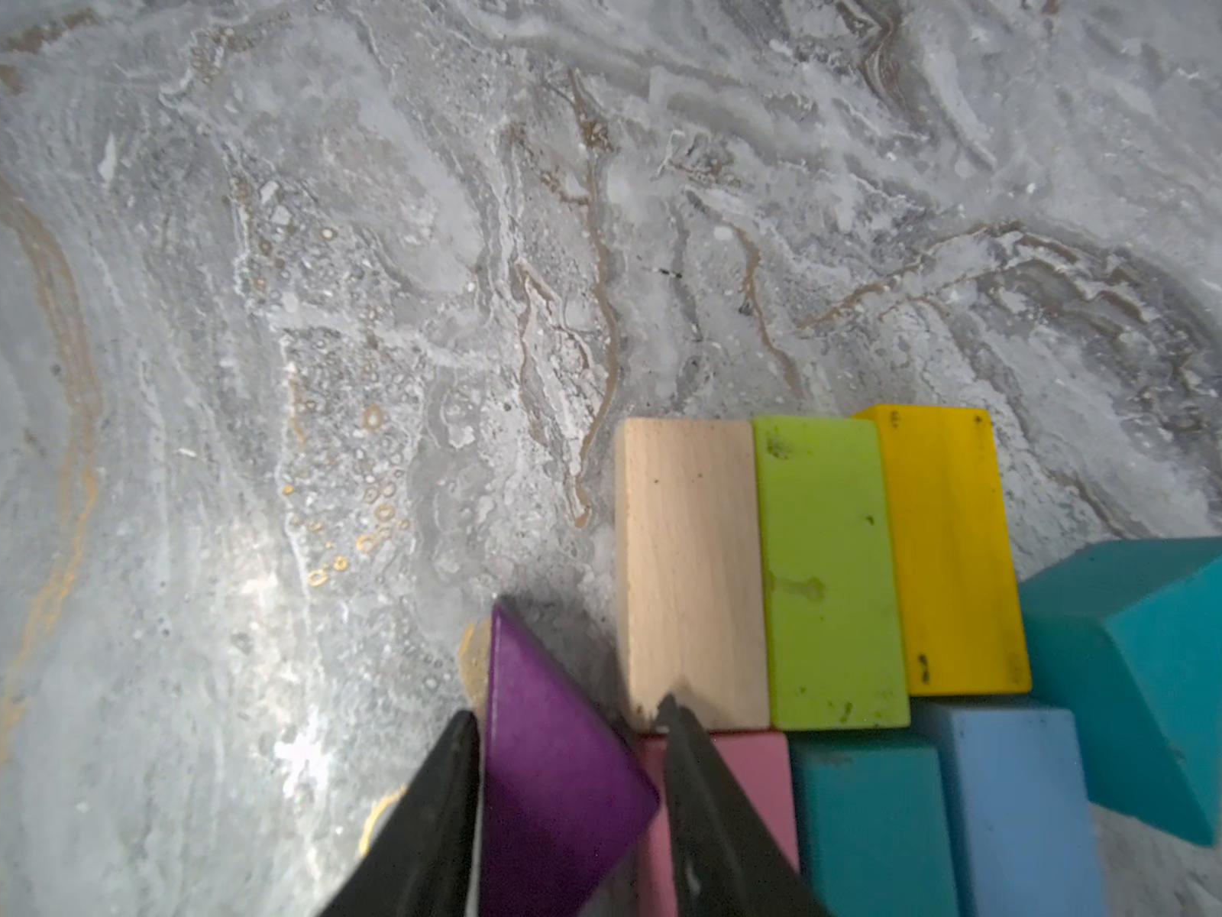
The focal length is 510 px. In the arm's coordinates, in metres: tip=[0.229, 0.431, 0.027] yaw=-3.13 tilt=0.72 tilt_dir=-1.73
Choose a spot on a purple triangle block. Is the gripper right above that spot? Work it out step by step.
Purple triangle block: pixel (571, 804)
Going straight down, the gripper lands at: (580, 740)
Gap right in the picture ≈ -0.003 m
Gap up in the picture ≈ -0.006 m
Picture right, in the arm's axes = (cos(yaw), sin(yaw)) = (cos(-3.13), sin(-3.13)) = (-1.000, -0.012)
Picture up, in the arm's axes = (-sin(yaw), cos(yaw)) = (0.012, -1.000)
Move = gap right × picture right + gap up × picture up = -0.003 × (-1.000, -0.012) + (-0.006) × (0.012, -1.000) = (0.003, 0.006) m
New position = tip + move = (0.229, 0.431) + (0.003, 0.006) = (0.232, 0.437) m
Length of the move = √(0.003² + 0.006²) = 0.007 m
Lined up (within 0.02 m)? 0.007 < 0.02, so yes
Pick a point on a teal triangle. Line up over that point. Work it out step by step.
Teal triangle: pixel (1131, 616)
Going straight down, the gripper lands at: (580, 740)
Gap right in the picture ≈ 0.101 m
Gap up in the picture ≈ 0.022 m
Picture right, in the arm's axes = (cos(yaw), sin(yaw)) = (cos(-3.13), sin(-3.13)) = (-1.000, -0.012)
Picture up, in the arm's axes = (-sin(yaw), cos(yaw)) = (0.012, -1.000)
Move = gap right × picture right + gap up × picture up = 0.101 × (-1.000, -0.012) + 0.022 × (0.012, -1.000) = (-0.101, -0.023) m
New position = tip + move = (0.229, 0.431) + (-0.101, -0.023) = (0.128, 0.408) m
Length of the move = √((-0.101)² + (-0.023)²) = 0.104 m
Already lined up (within 0.02 m)? 0.104 ≥ 0.02, so no
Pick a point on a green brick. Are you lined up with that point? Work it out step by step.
Green brick: pixel (836, 657)
Going straight down, the gripper lands at: (580, 740)
Gap right in the picture ≈ 0.053 m
Gap up in the picture ≈ 0.013 m
Picture right, in the arm's axes = (cos(yaw), sin(yaw)) = (cos(-3.13), sin(-3.13)) = (-1.000, -0.012)
Picture up, in the arm's axes = (-sin(yaw), cos(yaw)) = (0.012, -1.000)
Move = gap right × picture right + gap up × picture up = 0.053 × (-1.000, -0.012) + 0.013 × (0.012, -1.000) = (-0.053, -0.014) m
New position = tip + move = (0.229, 0.431) + (-0.053, -0.014) = (0.176, 0.417) m
Length of the move = √((-0.053)² + (-0.014)²) = 0.055 m
Lined up (within 0.02 m)? 0.055 ≥ 0.02, so no
